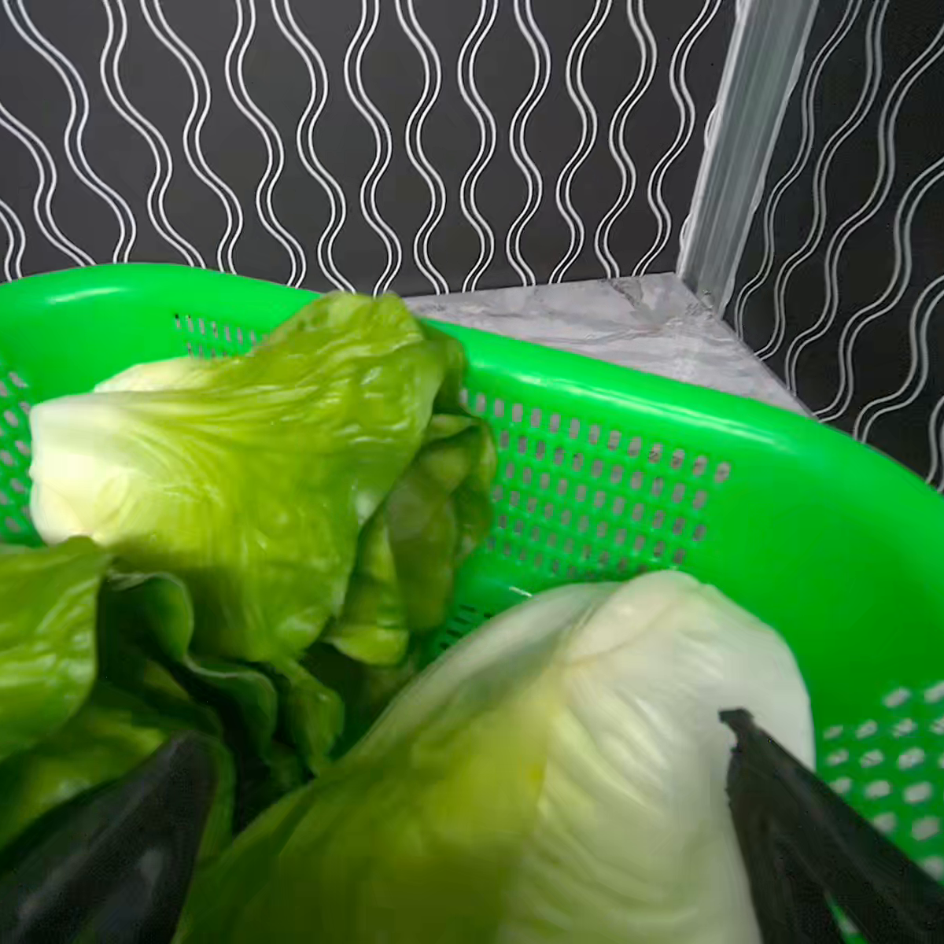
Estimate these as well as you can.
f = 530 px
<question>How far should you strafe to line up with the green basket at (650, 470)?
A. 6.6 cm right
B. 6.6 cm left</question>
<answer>A</answer>
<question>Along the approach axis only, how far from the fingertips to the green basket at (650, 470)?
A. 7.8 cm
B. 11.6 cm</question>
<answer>B</answer>
